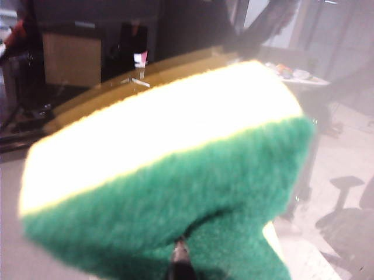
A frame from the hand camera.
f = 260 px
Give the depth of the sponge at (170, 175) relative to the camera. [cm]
7.5
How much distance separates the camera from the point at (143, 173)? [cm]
7.4
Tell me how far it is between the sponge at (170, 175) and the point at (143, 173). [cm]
0.8
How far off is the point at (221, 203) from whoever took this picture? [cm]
8.3
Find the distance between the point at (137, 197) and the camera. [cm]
7.4
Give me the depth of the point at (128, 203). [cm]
7.4
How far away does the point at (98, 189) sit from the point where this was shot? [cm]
7.3
